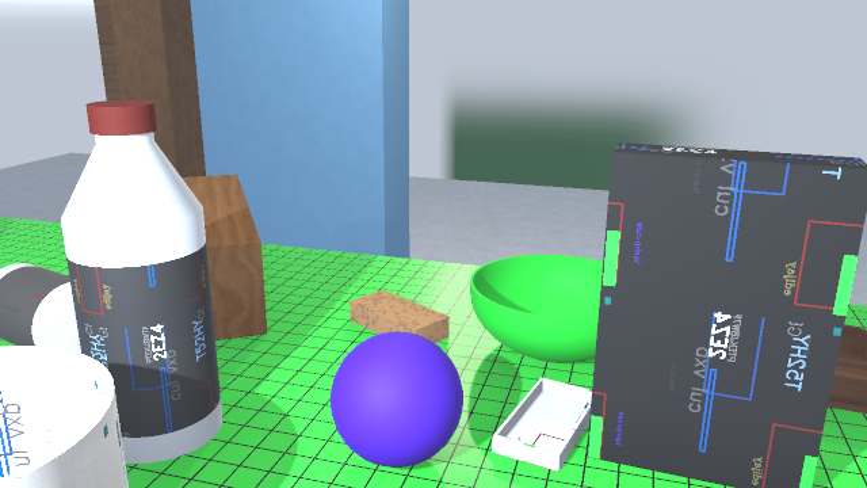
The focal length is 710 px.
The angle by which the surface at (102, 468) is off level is 90°.
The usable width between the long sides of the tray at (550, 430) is 0.033 m.
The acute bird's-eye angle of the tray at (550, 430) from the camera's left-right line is 62°.
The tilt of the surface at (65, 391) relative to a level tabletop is 90°.
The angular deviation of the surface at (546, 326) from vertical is 4°.
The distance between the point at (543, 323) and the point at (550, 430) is 0.066 m.
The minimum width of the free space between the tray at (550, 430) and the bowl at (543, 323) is 0.017 m.
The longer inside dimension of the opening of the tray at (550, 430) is 0.069 m.
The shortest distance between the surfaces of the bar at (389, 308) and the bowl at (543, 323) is 0.020 m.
